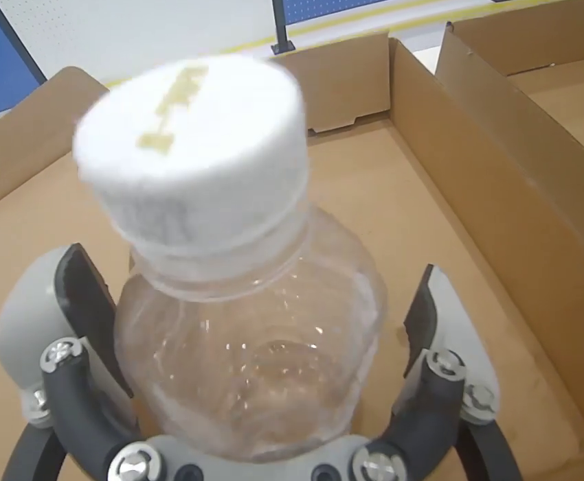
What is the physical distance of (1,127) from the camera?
249 millimetres

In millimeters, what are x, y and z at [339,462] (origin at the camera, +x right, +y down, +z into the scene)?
(9, 42, 61)

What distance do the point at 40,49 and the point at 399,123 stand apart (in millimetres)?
2375

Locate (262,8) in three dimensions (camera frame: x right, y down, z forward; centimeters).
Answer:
(-17.3, -140.0, 195.6)

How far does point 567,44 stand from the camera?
0.322 meters

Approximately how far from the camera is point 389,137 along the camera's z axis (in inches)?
11.77

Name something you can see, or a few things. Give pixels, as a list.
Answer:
- clear plastic bottle (244,337)

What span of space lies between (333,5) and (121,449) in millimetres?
2503

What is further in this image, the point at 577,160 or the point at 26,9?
the point at 26,9

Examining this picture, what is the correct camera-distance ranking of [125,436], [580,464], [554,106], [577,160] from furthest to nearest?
[554,106], [577,160], [580,464], [125,436]

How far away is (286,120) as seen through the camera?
0.069 m

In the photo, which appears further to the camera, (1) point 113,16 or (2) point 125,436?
(1) point 113,16

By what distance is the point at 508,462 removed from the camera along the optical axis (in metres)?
0.076

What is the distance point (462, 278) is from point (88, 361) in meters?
0.215

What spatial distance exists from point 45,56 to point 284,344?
2.525 metres

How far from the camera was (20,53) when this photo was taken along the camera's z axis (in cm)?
172.8

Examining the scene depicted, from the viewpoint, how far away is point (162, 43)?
1.942 meters

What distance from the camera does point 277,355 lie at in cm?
8.1
